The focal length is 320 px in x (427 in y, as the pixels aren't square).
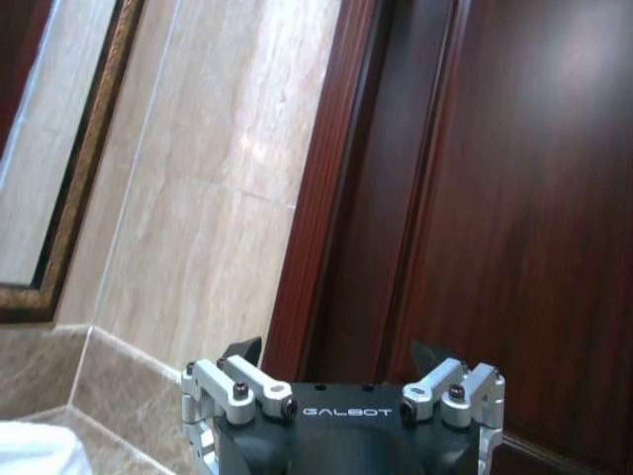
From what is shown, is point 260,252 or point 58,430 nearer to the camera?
point 58,430

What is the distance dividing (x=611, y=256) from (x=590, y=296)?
0.06m

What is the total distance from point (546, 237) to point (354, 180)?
366 millimetres

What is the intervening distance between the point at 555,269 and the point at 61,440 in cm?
77.1

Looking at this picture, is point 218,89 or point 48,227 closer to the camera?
point 48,227

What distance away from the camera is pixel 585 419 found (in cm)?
54.3

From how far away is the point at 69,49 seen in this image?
793 mm

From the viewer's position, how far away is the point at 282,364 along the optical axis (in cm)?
55.4

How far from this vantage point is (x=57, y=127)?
76.5 centimetres

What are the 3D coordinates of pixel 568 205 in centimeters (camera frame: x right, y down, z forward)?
(45.5, -4.7, 58.9)

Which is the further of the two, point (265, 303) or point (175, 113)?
point (175, 113)

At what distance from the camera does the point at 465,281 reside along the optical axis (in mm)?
615

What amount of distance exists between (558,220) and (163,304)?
30.00 inches

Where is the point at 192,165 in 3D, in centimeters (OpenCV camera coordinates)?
(-27.0, -11.6, 67.5)

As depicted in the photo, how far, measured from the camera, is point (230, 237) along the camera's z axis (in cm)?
63.0

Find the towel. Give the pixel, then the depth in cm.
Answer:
(29, 451), 35.8 cm

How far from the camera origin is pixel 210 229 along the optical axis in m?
0.64

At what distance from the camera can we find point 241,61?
27.22 inches
